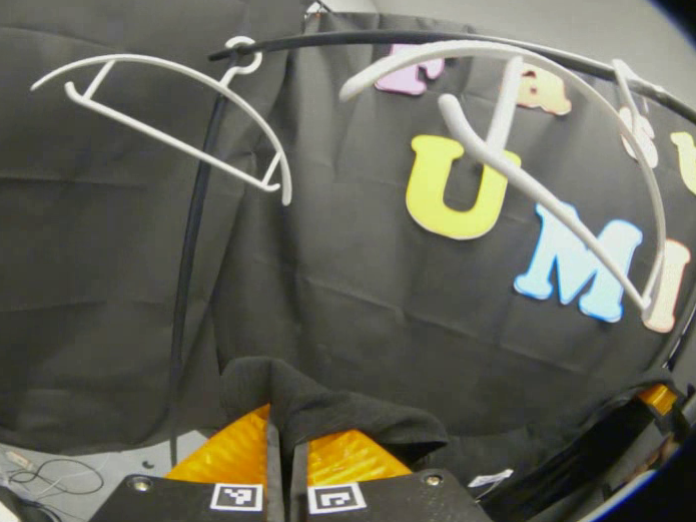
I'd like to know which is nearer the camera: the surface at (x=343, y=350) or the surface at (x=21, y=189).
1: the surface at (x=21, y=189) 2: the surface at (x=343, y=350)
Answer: 1
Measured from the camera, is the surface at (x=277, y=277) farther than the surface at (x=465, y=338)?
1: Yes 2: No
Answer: 1
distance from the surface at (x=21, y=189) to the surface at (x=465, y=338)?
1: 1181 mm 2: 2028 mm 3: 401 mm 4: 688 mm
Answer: 1
